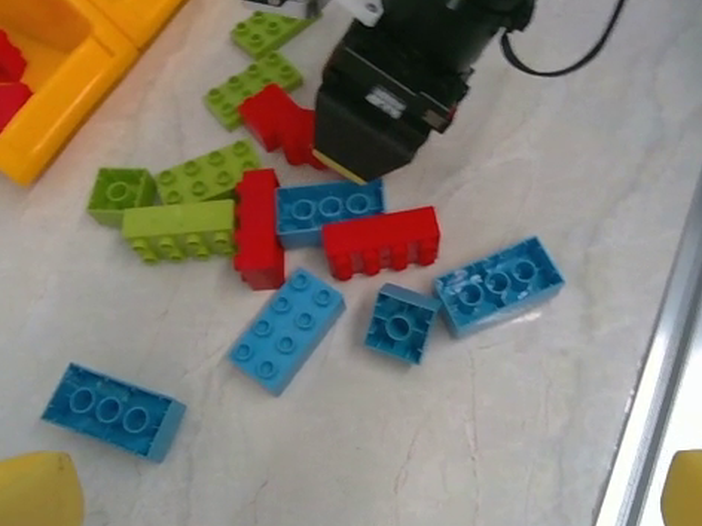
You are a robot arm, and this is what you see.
Taken left-right from the claw, the studded blue brick at 512,281 is located 8 cm to the right.
Measured along the approach axis, the fingertips are short of the studded blue brick at 512,281 by 21 cm.
Along the gripper's pointing direction, the red lego at 399,238 lies ahead of the fingertips by 22 cm.
For the fingers to line up with the red lego at 399,238, the hand should shift 2 cm to the right.
